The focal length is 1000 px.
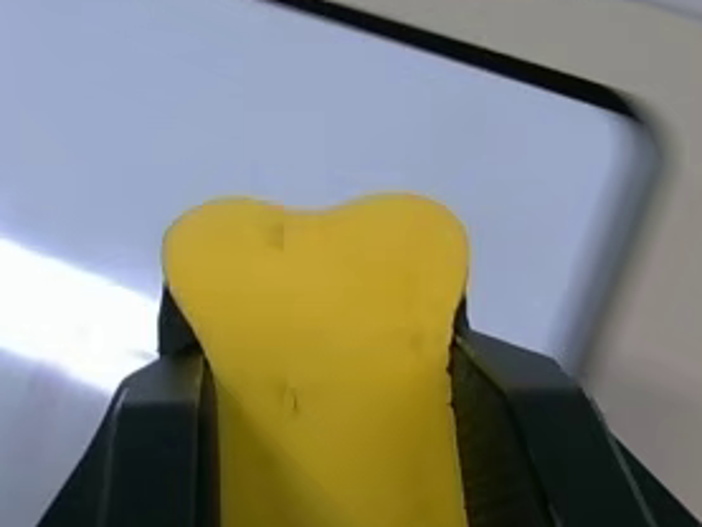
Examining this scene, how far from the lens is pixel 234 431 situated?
9.3 cm

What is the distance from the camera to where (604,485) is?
0.072 metres

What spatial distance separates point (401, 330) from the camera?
0.332ft

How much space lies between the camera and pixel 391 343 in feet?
0.329

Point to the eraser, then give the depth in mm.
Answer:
[338, 518], 90 mm

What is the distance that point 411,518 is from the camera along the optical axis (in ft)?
0.299

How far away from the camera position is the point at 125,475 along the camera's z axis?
0.071 m

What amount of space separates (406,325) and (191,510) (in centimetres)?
4.0

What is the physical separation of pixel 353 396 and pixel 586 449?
2.7 cm

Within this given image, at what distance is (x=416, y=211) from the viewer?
111 millimetres

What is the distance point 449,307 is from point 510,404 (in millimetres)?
24

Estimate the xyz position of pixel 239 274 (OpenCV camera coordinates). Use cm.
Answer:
(-1.2, 0.1, 10.4)

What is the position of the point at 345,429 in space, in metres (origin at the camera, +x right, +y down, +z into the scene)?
(-0.001, 0.016, 0.095)

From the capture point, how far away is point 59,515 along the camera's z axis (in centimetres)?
6.9
